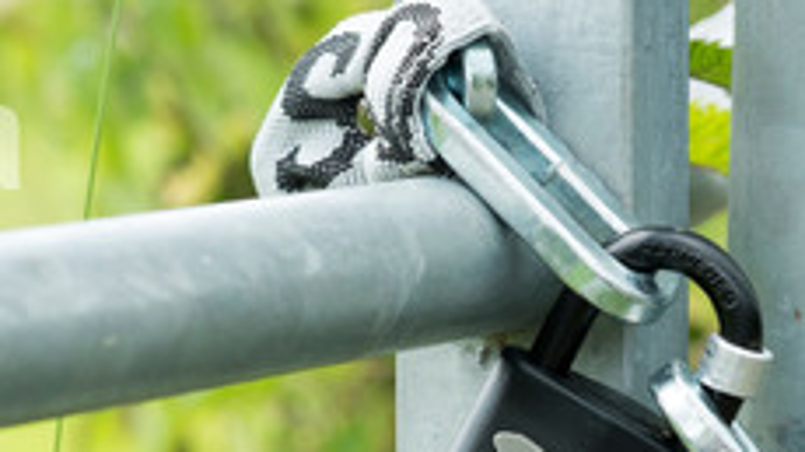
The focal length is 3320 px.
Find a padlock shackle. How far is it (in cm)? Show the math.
Position in the image: (649, 261)
Endpoints: (537, 334), (747, 275)
Size in pixels = √((747 − 537)² + (334 − 275)²) = 218 px
Real size ≈ 4.5 cm
Depth = focal length × real size / size in pixels = 3320 × 4.5 / 218 = 68.5 cm
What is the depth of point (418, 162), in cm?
68.1
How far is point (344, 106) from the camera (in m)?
0.708
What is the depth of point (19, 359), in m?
0.569
